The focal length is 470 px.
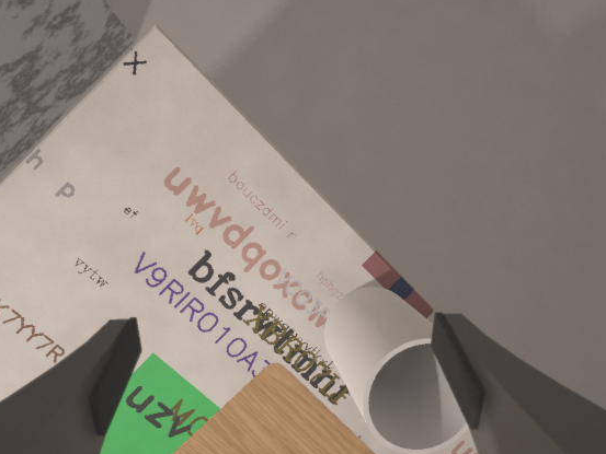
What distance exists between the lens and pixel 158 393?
327 mm

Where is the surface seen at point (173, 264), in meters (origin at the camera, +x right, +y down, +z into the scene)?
(-0.088, 0.025, 0.314)

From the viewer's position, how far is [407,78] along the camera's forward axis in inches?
42.75

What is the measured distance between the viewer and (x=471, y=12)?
1.087 m

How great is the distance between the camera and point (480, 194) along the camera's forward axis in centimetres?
116.3

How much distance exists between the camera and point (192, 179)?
0.307m

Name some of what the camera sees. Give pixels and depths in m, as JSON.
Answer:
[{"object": "mug", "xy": [404, 382], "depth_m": 0.323}]

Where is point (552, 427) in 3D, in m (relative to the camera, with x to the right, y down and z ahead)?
(0.035, 0.028, 0.067)

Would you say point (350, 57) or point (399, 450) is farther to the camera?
point (350, 57)

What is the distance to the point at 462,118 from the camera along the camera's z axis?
1125 millimetres

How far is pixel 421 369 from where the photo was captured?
1.052 ft

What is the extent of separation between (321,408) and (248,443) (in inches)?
2.36

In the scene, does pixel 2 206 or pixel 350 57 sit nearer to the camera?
pixel 2 206

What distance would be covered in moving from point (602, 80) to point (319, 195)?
1158mm

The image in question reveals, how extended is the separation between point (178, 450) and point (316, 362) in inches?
4.66

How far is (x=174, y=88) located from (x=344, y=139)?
815 millimetres

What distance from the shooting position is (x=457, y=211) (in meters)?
1.160
